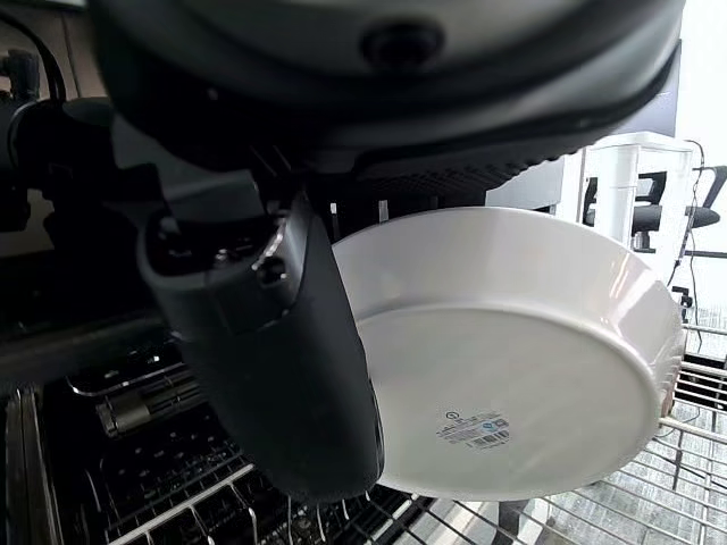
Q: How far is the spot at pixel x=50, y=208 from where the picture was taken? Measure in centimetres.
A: 11.1 cm.
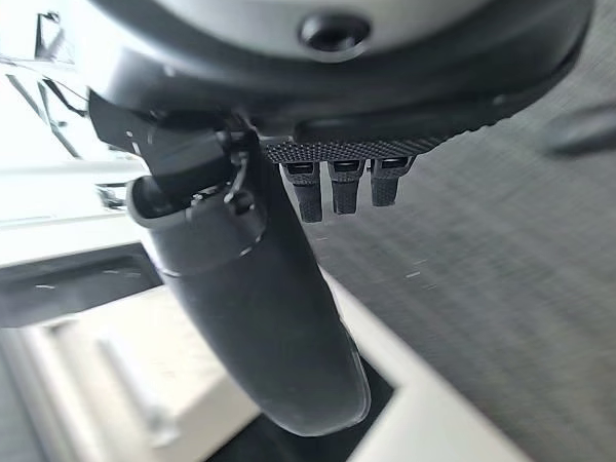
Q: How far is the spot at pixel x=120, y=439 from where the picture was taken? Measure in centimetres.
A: 34.9 cm.
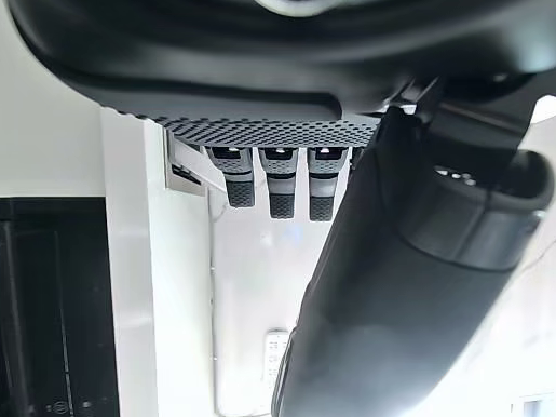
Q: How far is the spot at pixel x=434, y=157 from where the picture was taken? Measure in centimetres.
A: 5.9 cm.
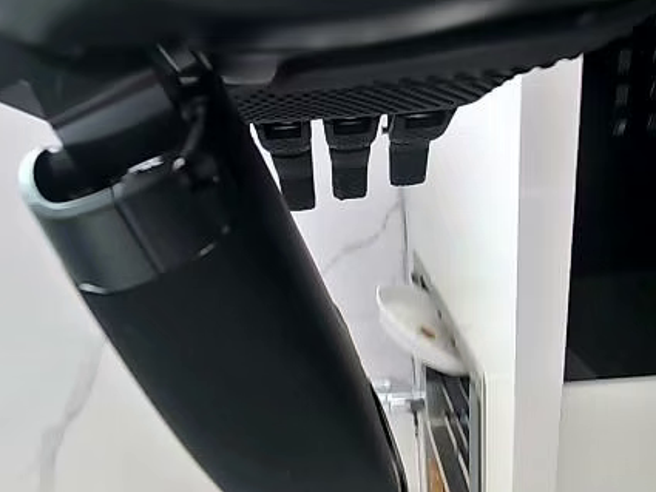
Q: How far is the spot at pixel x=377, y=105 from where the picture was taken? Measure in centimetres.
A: 9.5 cm.
